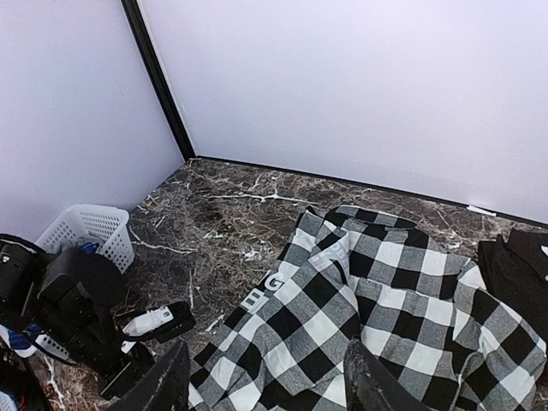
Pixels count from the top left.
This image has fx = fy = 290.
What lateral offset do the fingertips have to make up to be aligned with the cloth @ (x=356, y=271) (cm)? 14.0 cm right.
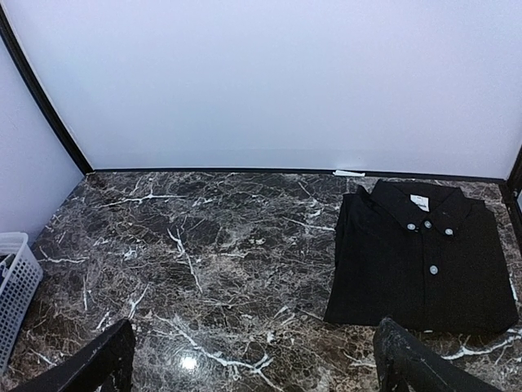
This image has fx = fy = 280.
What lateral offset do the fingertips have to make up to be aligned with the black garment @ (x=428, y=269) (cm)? 22.6 cm right.
